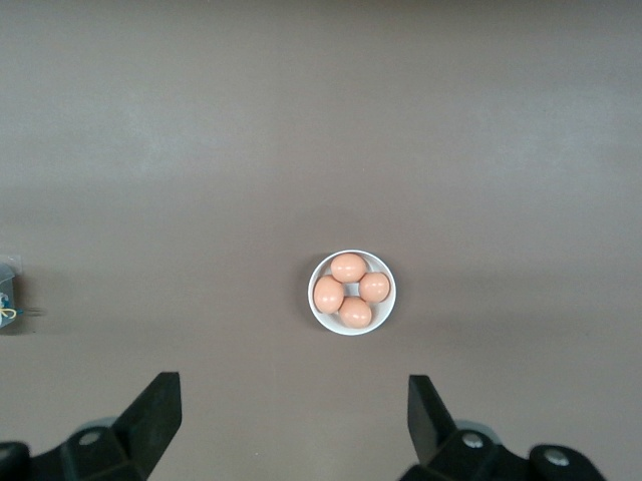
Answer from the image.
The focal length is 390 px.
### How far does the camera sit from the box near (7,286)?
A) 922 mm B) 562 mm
B

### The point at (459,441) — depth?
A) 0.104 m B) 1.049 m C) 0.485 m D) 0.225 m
A

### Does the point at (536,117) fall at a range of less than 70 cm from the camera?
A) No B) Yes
B

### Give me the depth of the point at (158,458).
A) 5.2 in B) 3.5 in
A

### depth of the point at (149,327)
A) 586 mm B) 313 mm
A

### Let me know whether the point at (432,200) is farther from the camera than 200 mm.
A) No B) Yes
B

